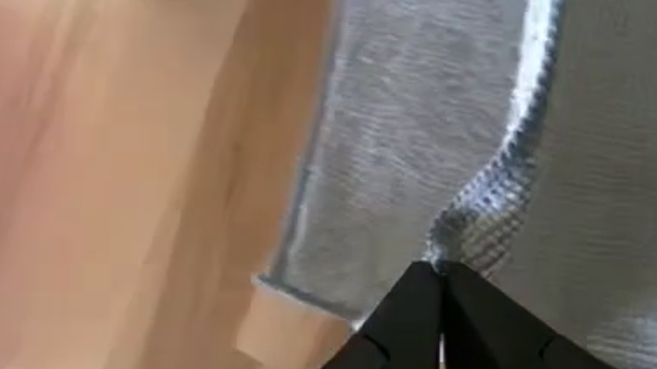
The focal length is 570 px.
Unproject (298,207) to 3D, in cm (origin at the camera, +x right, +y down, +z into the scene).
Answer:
(-0.9, 0.7, 18.7)

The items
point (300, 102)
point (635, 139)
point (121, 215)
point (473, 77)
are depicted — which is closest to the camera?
point (635, 139)

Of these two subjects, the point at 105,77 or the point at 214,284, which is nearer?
the point at 214,284

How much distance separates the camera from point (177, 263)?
204 millimetres

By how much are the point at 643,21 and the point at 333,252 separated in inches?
4.41

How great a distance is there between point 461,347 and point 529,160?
0.08 meters

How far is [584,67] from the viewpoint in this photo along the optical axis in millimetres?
150

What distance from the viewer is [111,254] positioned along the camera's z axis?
216mm

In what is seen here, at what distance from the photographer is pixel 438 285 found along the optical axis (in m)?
0.09

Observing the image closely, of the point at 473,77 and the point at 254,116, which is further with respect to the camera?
the point at 254,116

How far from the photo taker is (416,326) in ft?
0.25

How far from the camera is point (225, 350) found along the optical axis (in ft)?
0.63

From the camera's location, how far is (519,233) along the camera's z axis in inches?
5.90

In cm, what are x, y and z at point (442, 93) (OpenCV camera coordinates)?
(3.5, -2.8, 17.0)

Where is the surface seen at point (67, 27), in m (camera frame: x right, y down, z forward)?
(-0.101, -0.062, 0.235)

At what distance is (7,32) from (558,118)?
0.22m

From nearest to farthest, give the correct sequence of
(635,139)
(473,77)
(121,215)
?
(635,139)
(473,77)
(121,215)

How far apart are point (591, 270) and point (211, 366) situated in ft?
0.41

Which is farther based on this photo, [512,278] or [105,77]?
[105,77]

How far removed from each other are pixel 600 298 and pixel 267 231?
0.343 ft

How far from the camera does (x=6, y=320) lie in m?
0.23

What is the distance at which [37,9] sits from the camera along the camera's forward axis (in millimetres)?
242

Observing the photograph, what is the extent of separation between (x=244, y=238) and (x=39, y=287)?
92mm
